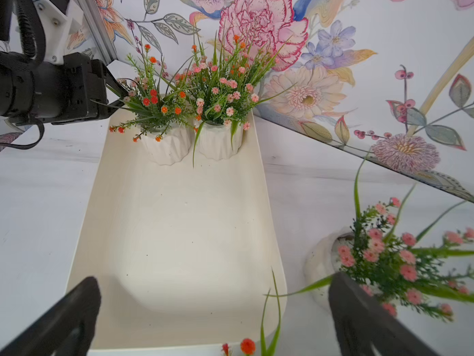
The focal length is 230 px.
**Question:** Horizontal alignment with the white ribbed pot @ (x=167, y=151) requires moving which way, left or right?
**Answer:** Left

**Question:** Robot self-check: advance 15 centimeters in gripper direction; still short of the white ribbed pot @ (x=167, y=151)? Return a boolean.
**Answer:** True

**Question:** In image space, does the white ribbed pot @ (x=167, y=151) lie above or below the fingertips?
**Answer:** Above

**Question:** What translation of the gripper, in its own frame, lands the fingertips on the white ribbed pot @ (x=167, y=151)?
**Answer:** Left by 8.0 centimeters, down by 7.5 centimeters, forward by 31.0 centimeters

